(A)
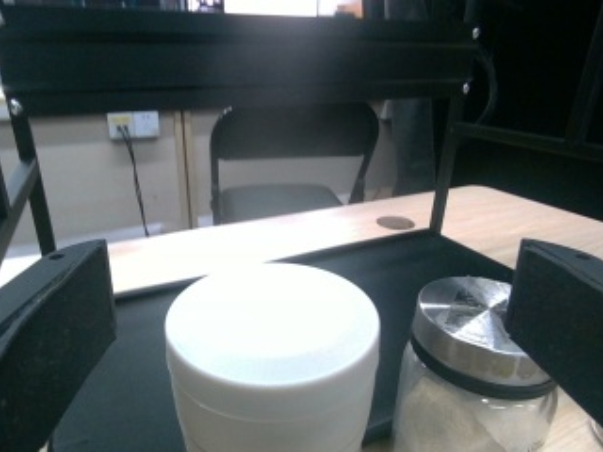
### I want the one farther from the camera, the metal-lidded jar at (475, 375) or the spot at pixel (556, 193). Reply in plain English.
Between the metal-lidded jar at (475, 375) and the spot at pixel (556, 193), the greater distance from the camera belongs to the spot at pixel (556, 193).

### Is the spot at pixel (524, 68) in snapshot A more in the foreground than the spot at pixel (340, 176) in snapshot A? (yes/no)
yes

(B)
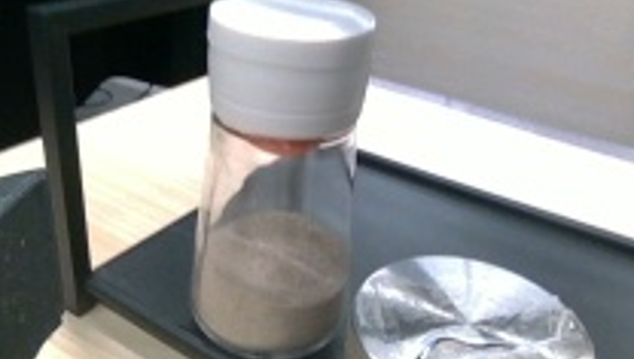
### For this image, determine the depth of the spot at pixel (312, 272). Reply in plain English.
The picture puts the spot at pixel (312, 272) at a depth of 0.28 m.

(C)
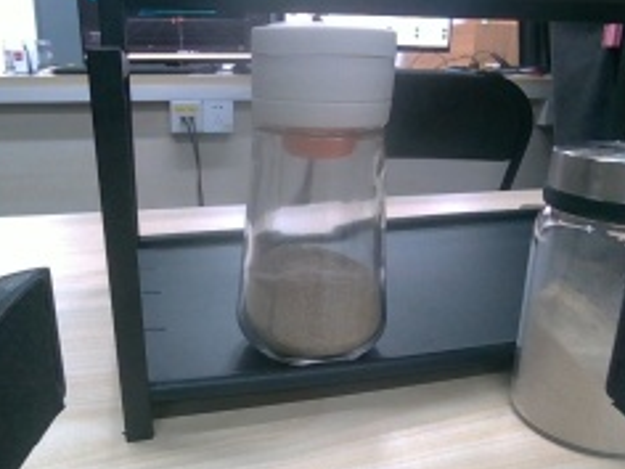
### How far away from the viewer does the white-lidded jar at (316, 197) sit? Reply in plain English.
The depth of the white-lidded jar at (316, 197) is 0.25 m.

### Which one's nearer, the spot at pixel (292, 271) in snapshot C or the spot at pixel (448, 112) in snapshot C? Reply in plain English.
Measured from the camera, the closer of the spot at pixel (292, 271) in snapshot C and the spot at pixel (448, 112) in snapshot C is the spot at pixel (292, 271) in snapshot C.

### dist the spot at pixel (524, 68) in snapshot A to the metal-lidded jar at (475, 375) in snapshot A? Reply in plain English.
The 3D distance between the spot at pixel (524, 68) in snapshot A and the metal-lidded jar at (475, 375) in snapshot A comes to 1.67 m.

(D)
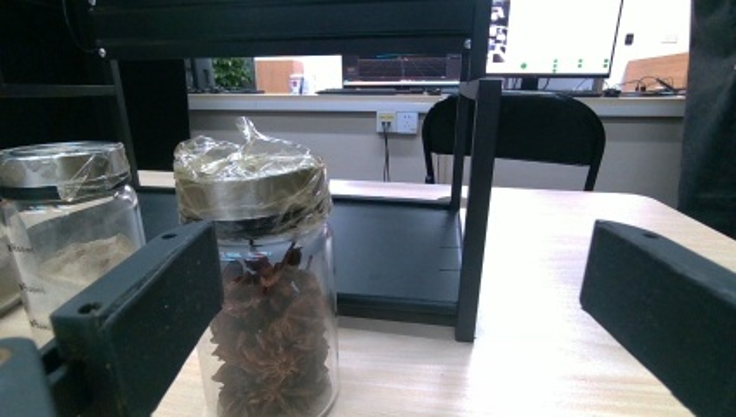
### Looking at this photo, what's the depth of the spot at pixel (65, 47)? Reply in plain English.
In camera coordinates, the spot at pixel (65, 47) has a depth of 1.63 m.

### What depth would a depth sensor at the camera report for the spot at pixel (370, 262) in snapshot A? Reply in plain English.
Measured from the camera, the spot at pixel (370, 262) in snapshot A is 0.47 m away.

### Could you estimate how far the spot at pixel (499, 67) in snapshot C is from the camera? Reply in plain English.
The camera sees the spot at pixel (499, 67) in snapshot C at a depth of 2.35 m.

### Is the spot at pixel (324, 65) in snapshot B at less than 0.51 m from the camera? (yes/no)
yes

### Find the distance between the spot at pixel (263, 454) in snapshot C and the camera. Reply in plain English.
Seen from the camera, the spot at pixel (263, 454) in snapshot C lies at a depth of 0.24 m.

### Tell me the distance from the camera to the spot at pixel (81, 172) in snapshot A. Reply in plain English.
The spot at pixel (81, 172) in snapshot A appears at a camera distance of 1.49 m.

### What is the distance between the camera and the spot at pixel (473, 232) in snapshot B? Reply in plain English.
The z-distance from the camera to the spot at pixel (473, 232) in snapshot B is 0.42 m.

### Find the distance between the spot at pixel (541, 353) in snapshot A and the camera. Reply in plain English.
The picture puts the spot at pixel (541, 353) in snapshot A at a depth of 0.09 m.

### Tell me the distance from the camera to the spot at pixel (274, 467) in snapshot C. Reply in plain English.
Judging by eye, the spot at pixel (274, 467) in snapshot C is 0.24 m from the camera.

